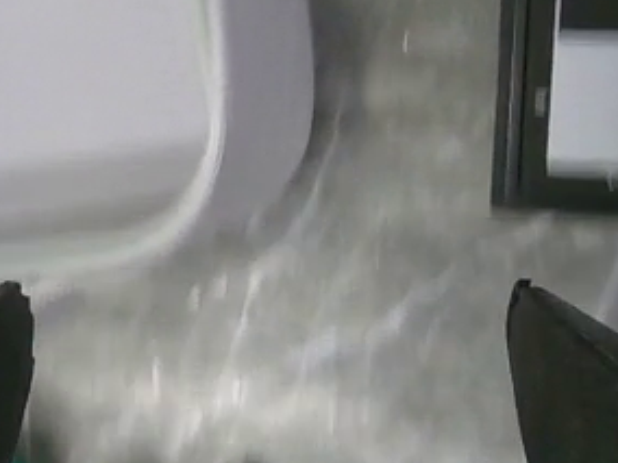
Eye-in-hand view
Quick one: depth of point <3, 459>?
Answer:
I'd estimate 13.3 cm.
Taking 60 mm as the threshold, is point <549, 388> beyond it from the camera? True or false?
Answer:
true
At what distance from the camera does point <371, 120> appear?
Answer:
I'd say 27.5 cm.
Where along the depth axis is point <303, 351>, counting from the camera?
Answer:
The depth is 29.1 cm.
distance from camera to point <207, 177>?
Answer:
20.4 cm from the camera.
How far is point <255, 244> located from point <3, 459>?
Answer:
Estimated: 16.3 cm.
